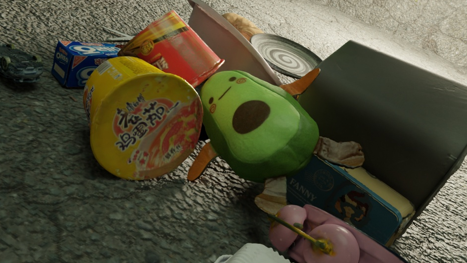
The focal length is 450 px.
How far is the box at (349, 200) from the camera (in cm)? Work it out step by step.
Edge pixels: (291, 174), (406, 224)
Physical size ≈ 16.6 cm
Size in the image = √((406 - 291)² + (224 - 174)²) = 125 px
Distance = focal length × physical size / size in the image = 450 × 16.6 / 125 = 59.8 cm
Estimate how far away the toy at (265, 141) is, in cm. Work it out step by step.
Edge pixels: (192, 163), (363, 163)
Physical size ≈ 22.3 cm
Size in the image = 363 - 192 = 171 px
Distance = focal length × physical size / size in the image = 450 × 22.3 / 171 = 58.7 cm
